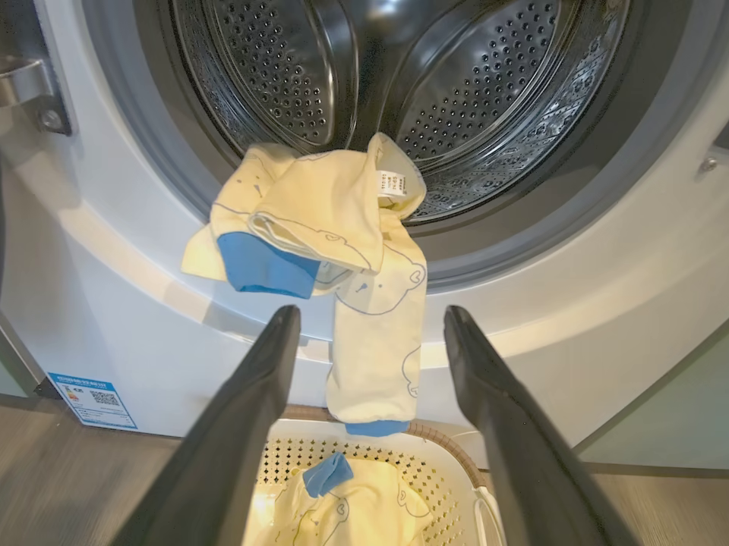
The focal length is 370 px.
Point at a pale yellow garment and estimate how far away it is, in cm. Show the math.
Position in the image: (370, 513)
Edges: (276, 502), (424, 502)
Size in the image = 424 - 276 = 148 px
Real size ~ 17.2 cm
Depth = focal length * real size / size in the image = 370 * 17.2 / 148 = 43.0 cm
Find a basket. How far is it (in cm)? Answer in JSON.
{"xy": [305, 437], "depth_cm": 40.1}
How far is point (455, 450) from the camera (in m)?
0.378
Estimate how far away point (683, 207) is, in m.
0.240
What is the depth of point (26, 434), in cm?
45.3
